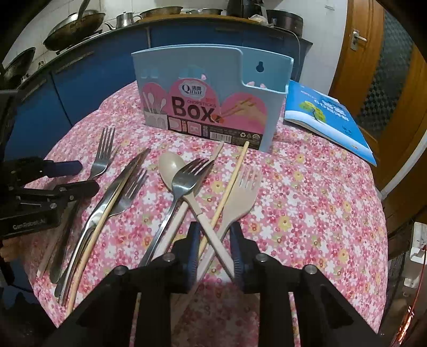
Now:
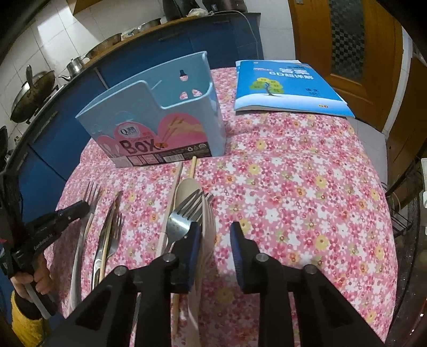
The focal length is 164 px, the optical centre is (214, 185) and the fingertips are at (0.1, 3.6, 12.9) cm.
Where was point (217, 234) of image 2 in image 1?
[258, 223]
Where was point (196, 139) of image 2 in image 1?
[254, 127]
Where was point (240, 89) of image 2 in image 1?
[289, 103]
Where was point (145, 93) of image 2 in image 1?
[234, 62]
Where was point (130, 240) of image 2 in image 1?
[149, 204]
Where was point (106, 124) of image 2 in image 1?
[167, 73]
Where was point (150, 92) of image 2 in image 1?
[240, 63]
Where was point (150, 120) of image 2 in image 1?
[222, 89]
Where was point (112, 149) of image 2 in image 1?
[155, 102]
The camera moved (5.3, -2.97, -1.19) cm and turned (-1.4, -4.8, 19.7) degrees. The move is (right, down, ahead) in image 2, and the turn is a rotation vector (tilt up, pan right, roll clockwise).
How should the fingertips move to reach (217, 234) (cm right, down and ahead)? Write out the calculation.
Match in image 1: (258, 223)
Lens distortion: small
Without the rotation = (258, 223) rotated by (1.4, 4.8, -19.7) degrees = (283, 200)
Shift in x = 283 - 217 = 66 px
Pixels from centre = 283 - 214 = 69 px
Depth = (focal length × move right - pixels from centre × move ahead) / shift = (164 × 5.3 - 69 × (-1.19)) / 66 = (869.2 - (-82.11)) / 66 = 951.31 / 66 = 14.4 cm
Right of the camera = (x - centre x) × depth / focal length = (217 - 214) × 14.4 / 164 = 0.3 cm
Down from the camera = (y - centre y) × depth / focal length = (234 - 185) × 14.4 / 164 = 4.3 cm
From the fingertips = (right, down, depth) - fingertips = (0.3, 4.3, 14.4) - (0.1, 3.6, 12.9) = (0.2, 0.7, 1.5) cm
Between the fingers? maybe
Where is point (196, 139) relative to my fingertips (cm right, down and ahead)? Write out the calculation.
Match in image 1: (254, 127)
Lens distortion: small
Without the rotation = (254, 127) rotated by (1.4, 4.8, -19.7) degrees = (246, 109)
Shift in x = 246 - 196 = 50 px
Pixels from centre = 246 - 214 = 32 px
Depth = (focal length × move right - pixels from centre × move ahead) / shift = (164 × 5.3 - 32 × (-1.19)) / 50 = (869.2 - (-38.08)) / 50 = 907.28 / 50 = 18.1 cm
Right of the camera ≈ -2.0 cm
Down from the camera ≈ -5.3 cm
From the fingertips = (right, down, depth) - fingertips = (-2.0, -5.3, 18.1) - (0.1, 3.6, 12.9) = (-2.1, -8.9, 5.2) cm
Between the fingers? no
